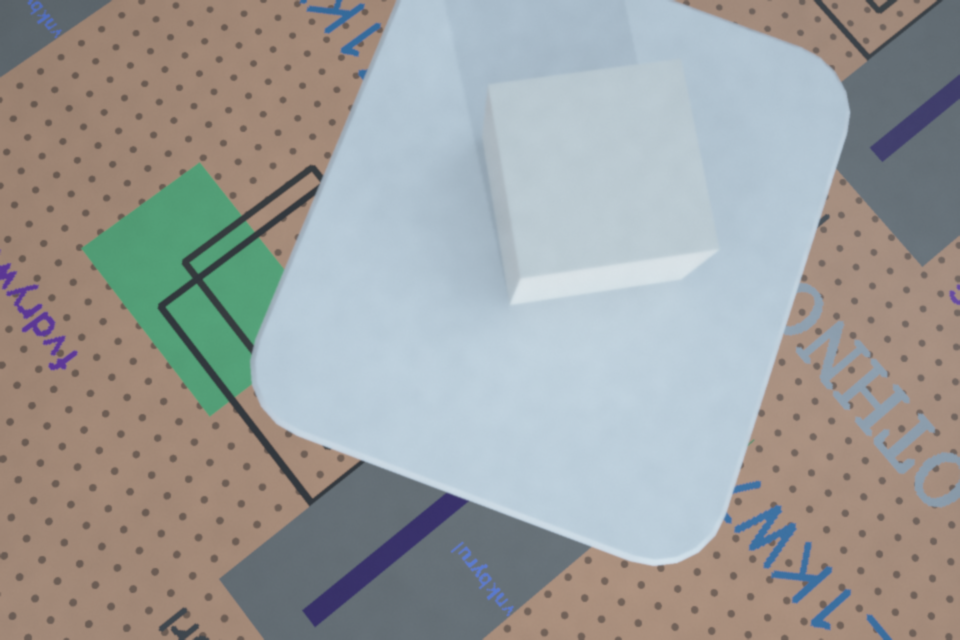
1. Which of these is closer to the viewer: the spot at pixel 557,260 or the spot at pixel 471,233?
the spot at pixel 557,260
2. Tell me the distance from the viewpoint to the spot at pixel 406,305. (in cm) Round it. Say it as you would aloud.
fifteen centimetres
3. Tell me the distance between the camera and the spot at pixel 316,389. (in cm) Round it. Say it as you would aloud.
fifteen centimetres
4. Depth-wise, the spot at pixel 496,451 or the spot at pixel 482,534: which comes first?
the spot at pixel 496,451
